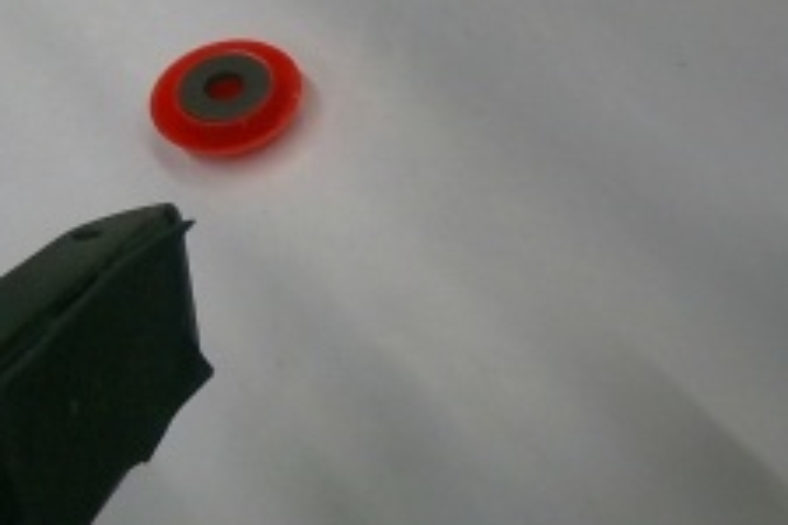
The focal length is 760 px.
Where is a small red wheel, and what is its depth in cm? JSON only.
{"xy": [229, 92], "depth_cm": 15.0}
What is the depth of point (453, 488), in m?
0.11
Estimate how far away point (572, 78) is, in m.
0.16
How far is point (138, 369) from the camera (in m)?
0.08
